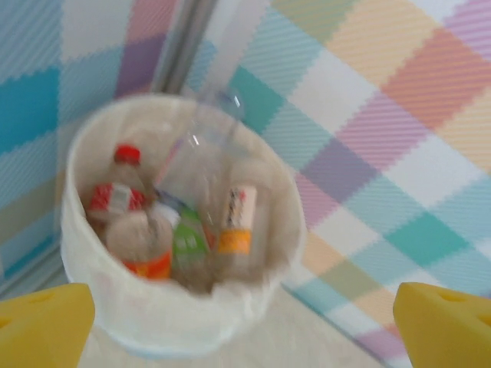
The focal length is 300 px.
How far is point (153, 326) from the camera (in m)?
0.262
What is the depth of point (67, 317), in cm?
8.1
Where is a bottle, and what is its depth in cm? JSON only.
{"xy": [239, 256], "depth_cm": 32.9}
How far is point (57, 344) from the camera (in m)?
0.076
